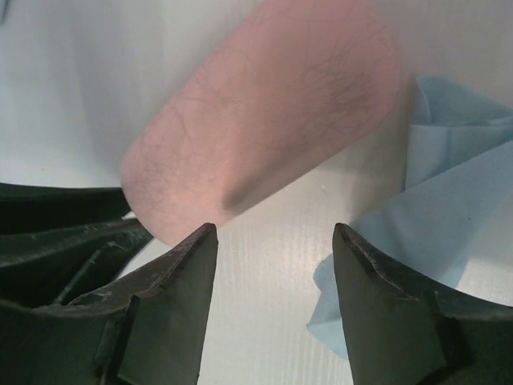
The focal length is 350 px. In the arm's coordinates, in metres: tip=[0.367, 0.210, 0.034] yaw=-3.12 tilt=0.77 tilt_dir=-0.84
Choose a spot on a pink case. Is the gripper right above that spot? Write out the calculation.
Pink case: pixel (291, 91)
Spot straight below the gripper: (305, 208)
Error right in the image ≈ 0.000 m
Error up in the image ≈ 0.056 m
Image right, in the arm's axes = (cos(yaw), sin(yaw)) = (cos(-3.12), sin(-3.12)) = (-1.000, -0.022)
Image up, in the arm's axes = (-sin(yaw), cos(yaw)) = (0.022, -1.000)
Move = error right × image right + error up × image up = 0.000 × (-1.000, -0.022) + 0.056 × (0.022, -1.000) = (0.001, -0.056) m
Target = tip + move = (0.367, 0.210) + (0.001, -0.056) = (0.368, 0.154) m
Distance to move = √(0.001² + (-0.056)²) = 0.056 m
Lined up (within 0.02 m)? 0.056 ≥ 0.02, so no
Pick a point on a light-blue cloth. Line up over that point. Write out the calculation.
Light-blue cloth: pixel (473, 144)
Spot straight below the gripper: (305, 208)
Error right in the image ≈ 0.068 m
Error up in the image ≈ 0.041 m
Image right, in the arm's axes = (cos(yaw), sin(yaw)) = (cos(-3.12), sin(-3.12)) = (-1.000, -0.022)
Image up, in the arm's axes = (-sin(yaw), cos(yaw)) = (0.022, -1.000)
Move = error right × image right + error up × image up = 0.068 × (-1.000, -0.022) + 0.041 × (0.022, -1.000) = (-0.067, -0.042) m
Target = tip + move = (0.367, 0.210) + (-0.067, -0.042) = (0.300, 0.168) m
Distance to move = √((-0.067)² + (-0.042)²) = 0.079 m
Lined up before the move (within 0.02 m)? 0.079 ≥ 0.02, so no
